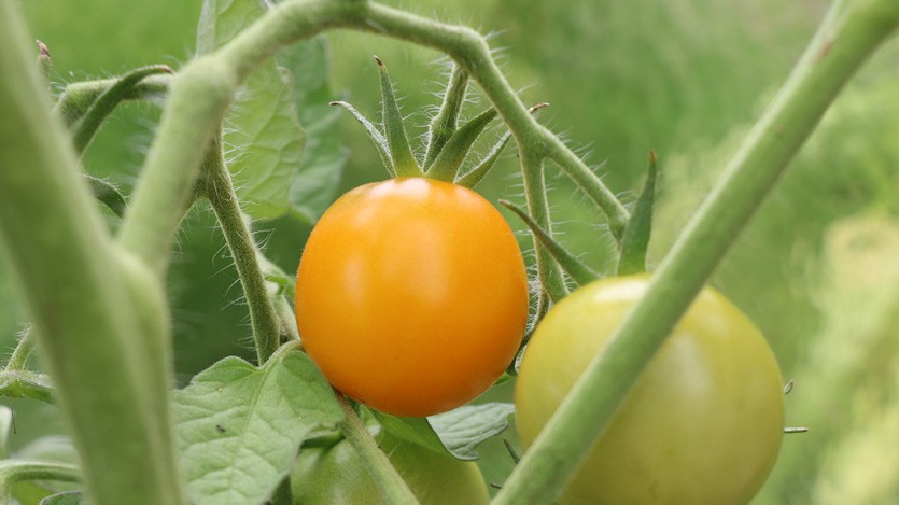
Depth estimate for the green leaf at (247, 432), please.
21.5 centimeters
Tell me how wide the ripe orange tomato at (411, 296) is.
3.2 centimeters
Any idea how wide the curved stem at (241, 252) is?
0.4 centimeters
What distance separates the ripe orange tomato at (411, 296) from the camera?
21.7 centimeters
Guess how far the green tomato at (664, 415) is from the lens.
19.7 centimeters
